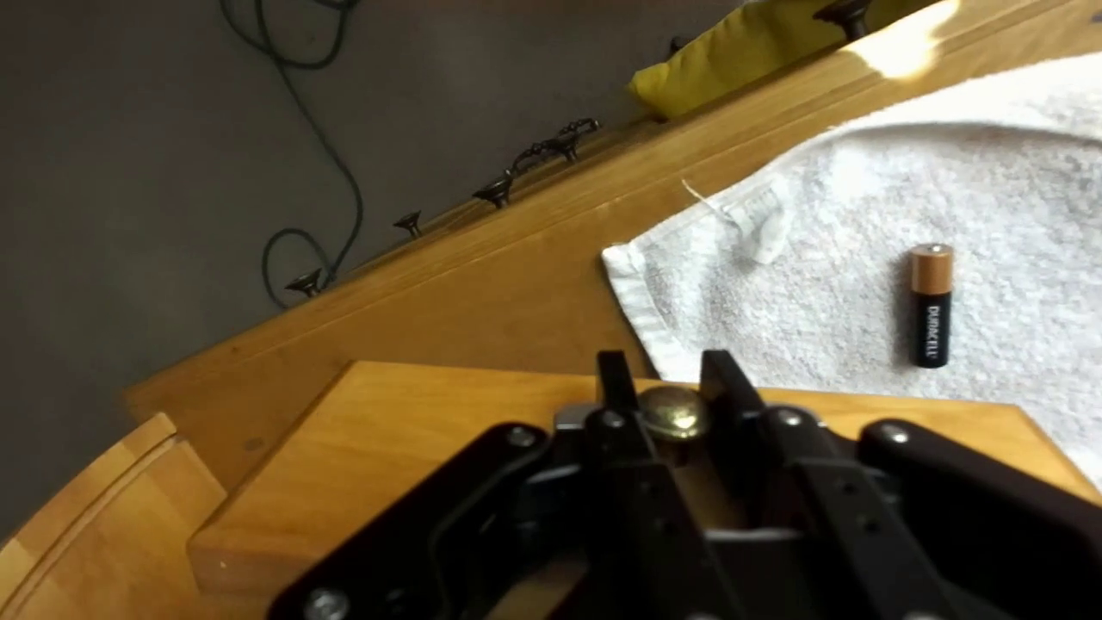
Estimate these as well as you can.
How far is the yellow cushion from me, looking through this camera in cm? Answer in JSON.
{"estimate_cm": 50.4}

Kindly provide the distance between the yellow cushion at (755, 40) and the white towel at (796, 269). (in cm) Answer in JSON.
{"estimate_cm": 32.2}

